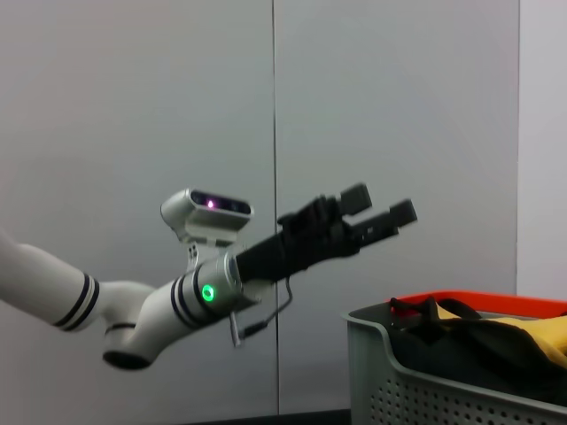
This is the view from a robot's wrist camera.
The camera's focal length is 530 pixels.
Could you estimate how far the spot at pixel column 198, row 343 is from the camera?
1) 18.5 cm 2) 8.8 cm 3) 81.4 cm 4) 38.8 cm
3
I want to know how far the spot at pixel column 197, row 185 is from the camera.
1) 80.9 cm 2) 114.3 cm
1
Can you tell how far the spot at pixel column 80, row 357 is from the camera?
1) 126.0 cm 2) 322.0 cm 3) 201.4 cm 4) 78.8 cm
4
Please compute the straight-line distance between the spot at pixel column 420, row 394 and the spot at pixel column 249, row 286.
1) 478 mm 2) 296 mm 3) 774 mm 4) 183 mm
4
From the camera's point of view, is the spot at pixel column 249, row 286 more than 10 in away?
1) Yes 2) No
1
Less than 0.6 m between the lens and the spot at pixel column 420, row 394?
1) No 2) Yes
2
